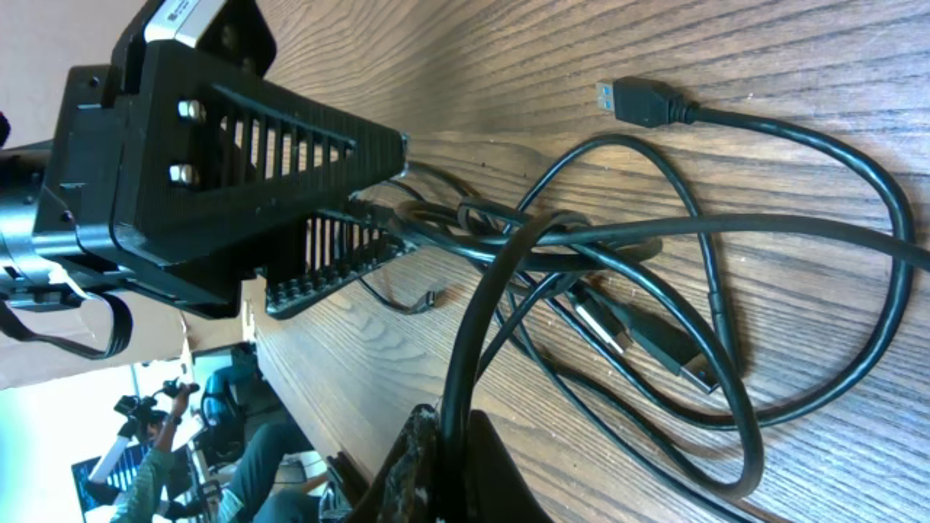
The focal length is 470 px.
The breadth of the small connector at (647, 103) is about 0.016 metres.
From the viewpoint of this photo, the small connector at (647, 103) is 0.175 metres away.
